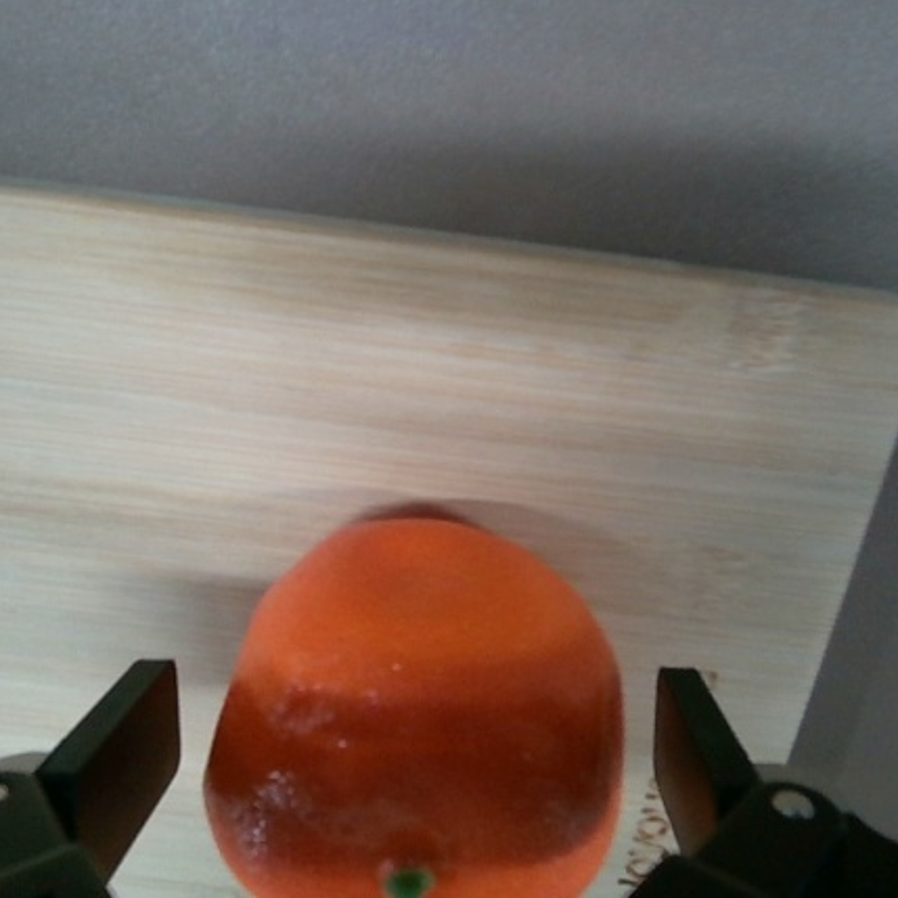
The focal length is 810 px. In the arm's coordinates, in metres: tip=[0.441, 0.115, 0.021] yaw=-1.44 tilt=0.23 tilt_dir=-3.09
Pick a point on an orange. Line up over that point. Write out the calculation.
Orange: at (423, 739)
Where the gripper would land: (427, 632)
Offset right in the image ≈ 0.004 m
Offset up in the image ≈ 0.025 m, ignoring height (the point only appears below the landing spot because of the viewpoint)
Image right, in the arm's axes = (cos(yaw), sin(yaw)) = (cos(-1.44), sin(-1.44)) = (0.130, -0.991)
Image up, in the arm's axes = (-sin(yaw), cos(yaw)) = (0.991, 0.130)
Move = offset right * image right + offset up * image up = 0.004 * (0.130, -0.991) + 0.025 * (0.991, 0.130) = (0.025, -0.001) m
Goal = tip + move = (0.441, 0.115) + (0.025, -0.001) = (0.466, 0.114) m
Length of the move = sqrt(0.025^2 + (-0.001)^2) = 0.025 m
Already lined up (within 0.02 m)? 0.025 >= 0.02, so no
